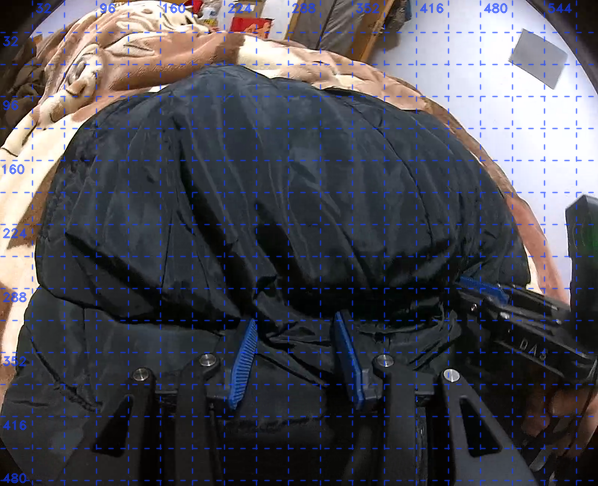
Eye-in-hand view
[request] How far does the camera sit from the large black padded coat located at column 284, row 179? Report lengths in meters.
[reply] 0.109 m
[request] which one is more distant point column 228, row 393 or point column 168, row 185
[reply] Point column 168, row 185
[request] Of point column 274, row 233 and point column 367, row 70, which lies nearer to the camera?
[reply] Point column 274, row 233
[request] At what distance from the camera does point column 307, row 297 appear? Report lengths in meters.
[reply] 0.112 m
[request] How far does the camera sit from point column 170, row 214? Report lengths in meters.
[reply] 0.096 m
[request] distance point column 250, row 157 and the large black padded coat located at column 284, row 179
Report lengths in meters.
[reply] 0.020 m
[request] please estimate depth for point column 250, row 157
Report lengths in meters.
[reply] 0.106 m
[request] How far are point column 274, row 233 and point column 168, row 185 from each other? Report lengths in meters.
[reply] 0.058 m
